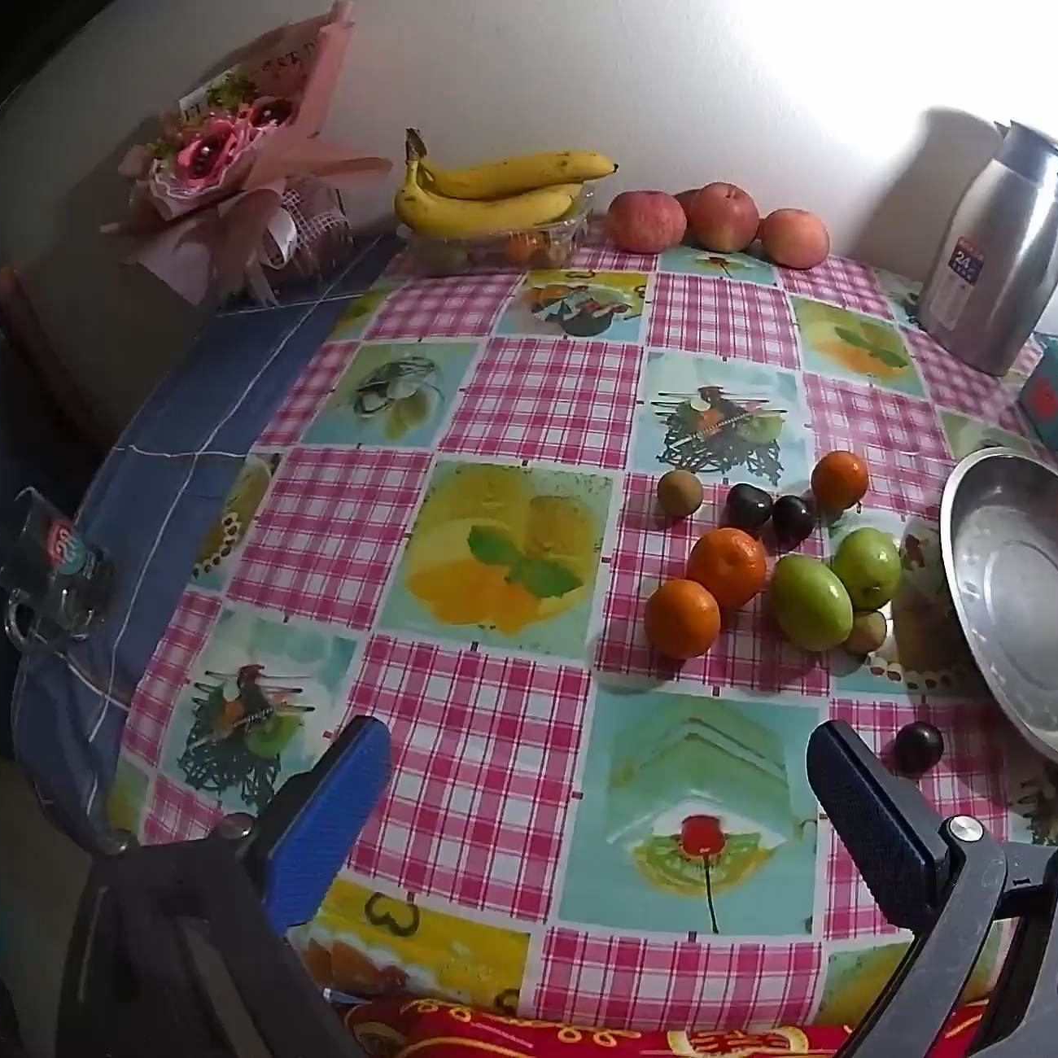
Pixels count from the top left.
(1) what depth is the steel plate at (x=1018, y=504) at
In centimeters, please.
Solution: About 28.4cm from the camera.
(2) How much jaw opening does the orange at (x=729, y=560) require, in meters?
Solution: I'd estimate 0.039m.
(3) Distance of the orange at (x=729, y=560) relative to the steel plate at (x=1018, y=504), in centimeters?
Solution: It comes to 27.4cm.
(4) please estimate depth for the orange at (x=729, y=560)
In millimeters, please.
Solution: 236mm, roughly.
